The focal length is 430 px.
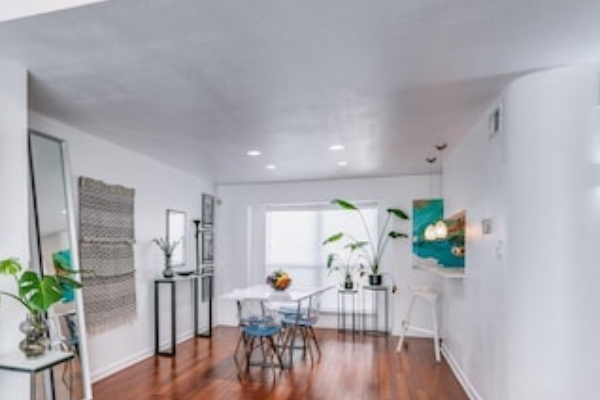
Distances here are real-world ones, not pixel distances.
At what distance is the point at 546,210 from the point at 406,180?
3896mm

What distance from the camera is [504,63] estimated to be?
276 centimetres

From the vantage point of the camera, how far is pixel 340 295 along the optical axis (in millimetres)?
6937

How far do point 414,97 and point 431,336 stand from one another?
4176 millimetres

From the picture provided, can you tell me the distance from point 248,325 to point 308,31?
3102 millimetres

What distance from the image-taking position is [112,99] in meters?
3.00

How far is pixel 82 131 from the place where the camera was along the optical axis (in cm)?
376

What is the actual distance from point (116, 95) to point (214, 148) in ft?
5.66

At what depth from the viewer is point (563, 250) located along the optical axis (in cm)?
274

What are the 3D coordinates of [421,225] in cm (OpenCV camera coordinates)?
(161, 42, 646)

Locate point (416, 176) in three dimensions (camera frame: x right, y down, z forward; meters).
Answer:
(1.56, -0.28, 6.66)

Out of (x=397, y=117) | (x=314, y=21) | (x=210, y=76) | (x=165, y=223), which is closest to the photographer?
(x=314, y=21)

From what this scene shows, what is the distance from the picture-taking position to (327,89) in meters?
3.04

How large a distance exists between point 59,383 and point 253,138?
2785 millimetres

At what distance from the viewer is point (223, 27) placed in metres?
2.09

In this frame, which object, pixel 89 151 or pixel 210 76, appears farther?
pixel 89 151

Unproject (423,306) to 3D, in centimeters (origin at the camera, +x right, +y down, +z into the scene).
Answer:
(168, 159, 646)

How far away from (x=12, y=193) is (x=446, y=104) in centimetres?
302

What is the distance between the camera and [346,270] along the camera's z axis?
22.8 feet

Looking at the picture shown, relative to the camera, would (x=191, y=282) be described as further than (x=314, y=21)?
Yes

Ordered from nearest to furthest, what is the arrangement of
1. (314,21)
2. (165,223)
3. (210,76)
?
(314,21)
(210,76)
(165,223)

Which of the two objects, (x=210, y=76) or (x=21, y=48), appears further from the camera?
(x=210, y=76)

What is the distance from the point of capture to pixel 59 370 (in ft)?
9.89
